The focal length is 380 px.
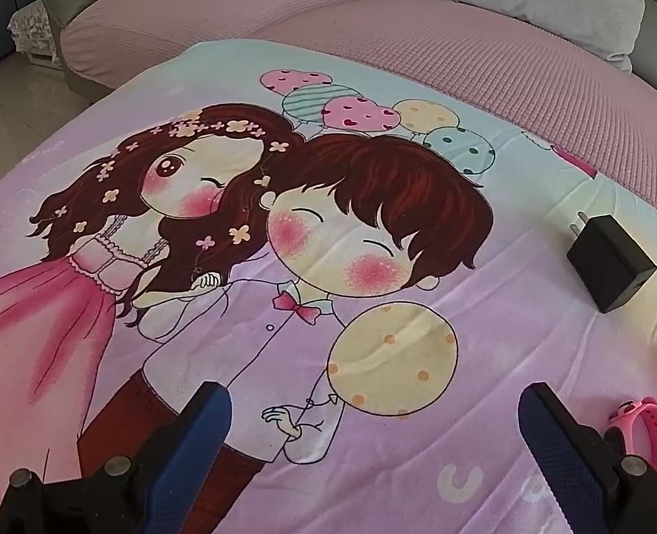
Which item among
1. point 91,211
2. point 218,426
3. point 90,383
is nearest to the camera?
point 218,426

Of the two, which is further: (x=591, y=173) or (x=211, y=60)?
(x=211, y=60)

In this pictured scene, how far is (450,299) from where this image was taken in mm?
202

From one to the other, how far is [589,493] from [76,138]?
40.8 cm

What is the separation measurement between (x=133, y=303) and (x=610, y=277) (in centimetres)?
28.4

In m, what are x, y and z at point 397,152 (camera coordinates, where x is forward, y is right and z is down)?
(0.270, 0.049, -0.085)

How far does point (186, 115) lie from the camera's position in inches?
11.46

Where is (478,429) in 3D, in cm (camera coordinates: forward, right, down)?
(16.2, 7.1, 7.9)

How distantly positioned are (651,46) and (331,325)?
2.891 ft

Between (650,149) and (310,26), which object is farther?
(310,26)

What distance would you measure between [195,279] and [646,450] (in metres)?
0.284

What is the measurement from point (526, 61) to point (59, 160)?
1.857ft

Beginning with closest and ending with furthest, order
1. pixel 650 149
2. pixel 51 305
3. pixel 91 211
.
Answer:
pixel 51 305 → pixel 91 211 → pixel 650 149

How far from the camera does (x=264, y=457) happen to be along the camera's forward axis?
15.5cm

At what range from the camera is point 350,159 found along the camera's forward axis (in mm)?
261

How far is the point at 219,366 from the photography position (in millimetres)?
181

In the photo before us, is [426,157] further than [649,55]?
No

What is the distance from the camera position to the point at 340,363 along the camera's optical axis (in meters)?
0.185

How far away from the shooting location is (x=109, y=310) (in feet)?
0.632

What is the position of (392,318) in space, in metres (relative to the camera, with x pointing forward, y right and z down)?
(0.198, 0.034, 0.027)

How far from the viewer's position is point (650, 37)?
1.558ft

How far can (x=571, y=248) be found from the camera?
0.723ft

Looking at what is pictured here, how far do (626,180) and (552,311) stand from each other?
0.820 feet
